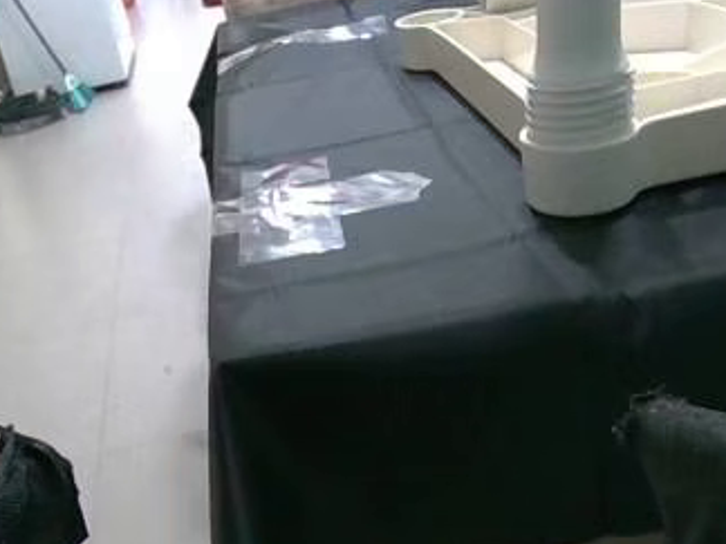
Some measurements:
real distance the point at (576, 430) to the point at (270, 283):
14.7 cm
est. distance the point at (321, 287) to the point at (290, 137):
23.1 cm
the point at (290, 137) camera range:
60.7 cm
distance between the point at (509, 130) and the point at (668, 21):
17.8 cm
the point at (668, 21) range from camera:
63.8 cm
